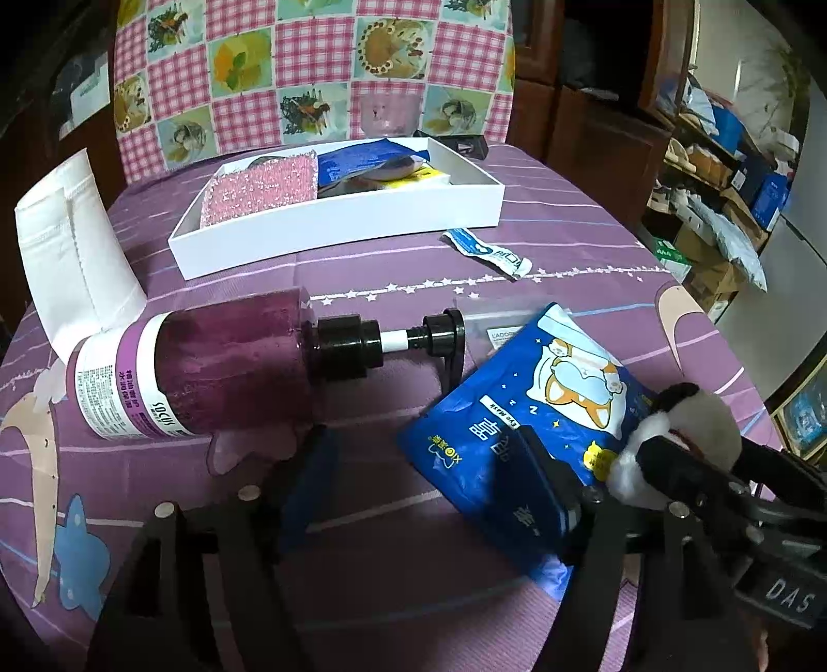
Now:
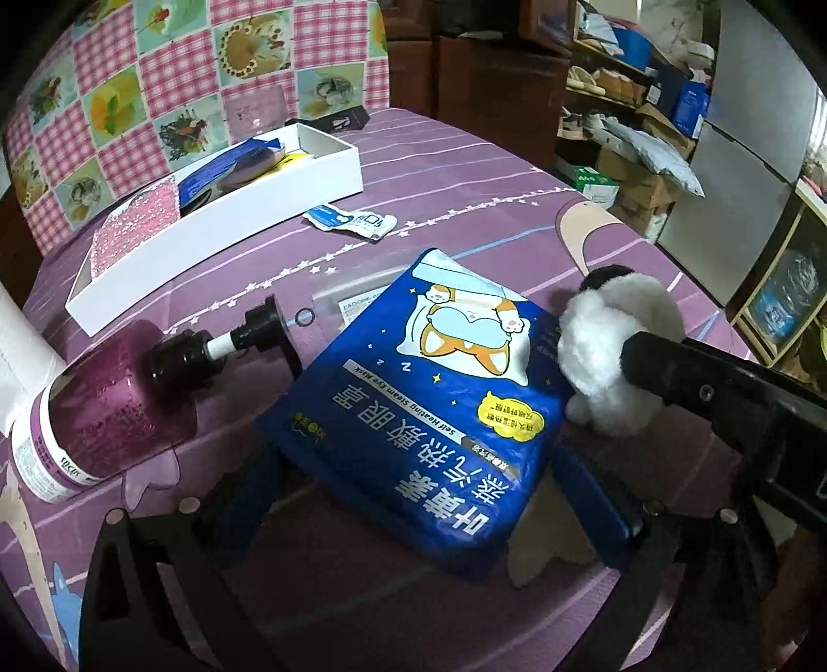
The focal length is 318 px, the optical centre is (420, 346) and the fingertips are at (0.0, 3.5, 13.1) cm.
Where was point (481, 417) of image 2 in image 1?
[585, 462]
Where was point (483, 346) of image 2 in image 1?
[592, 401]
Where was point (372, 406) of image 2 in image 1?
[504, 440]
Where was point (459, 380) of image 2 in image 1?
[572, 428]
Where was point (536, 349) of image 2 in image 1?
[629, 410]
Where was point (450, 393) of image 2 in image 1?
[565, 438]
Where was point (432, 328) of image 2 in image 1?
[555, 379]
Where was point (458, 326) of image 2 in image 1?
[574, 381]
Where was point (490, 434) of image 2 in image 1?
[590, 477]
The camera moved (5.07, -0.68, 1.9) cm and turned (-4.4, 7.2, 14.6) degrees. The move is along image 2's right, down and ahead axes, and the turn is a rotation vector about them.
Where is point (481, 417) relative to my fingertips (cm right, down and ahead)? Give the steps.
In image 1: (585, 462)
Lens distortion: too large to triangulate
Estimated depth ≈ 11.4 cm
Right of the camera = (x − centre x) × depth / focal length = (481 − 420) × 11.4 / 318 = 2.2 cm
Down from the camera = (y − centre y) × depth / focal length = (417 − 346) × 11.4 / 318 = 2.5 cm
From the fingertips = (right, down, depth) − fingertips = (2.2, 2.5, 11.4) − (0.0, 3.5, 13.1) = (2.2, -1.0, -1.7) cm
Between the fingers? maybe
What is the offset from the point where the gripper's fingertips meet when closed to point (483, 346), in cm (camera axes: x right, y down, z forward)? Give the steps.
In image 1: (592, 401)
Lens distortion: too large to triangulate
Estimated depth ≈ 13.3 cm
Right of the camera = (x − centre x) × depth / focal length = (483 − 420) × 13.3 / 318 = 2.6 cm
Down from the camera = (y − centre y) × depth / focal length = (346 − 346) × 13.3 / 318 = 0.0 cm
From the fingertips = (right, down, depth) − fingertips = (2.6, 0.0, 13.3) − (0.0, 3.5, 13.1) = (2.6, -3.5, 0.2) cm
Between the fingers? no
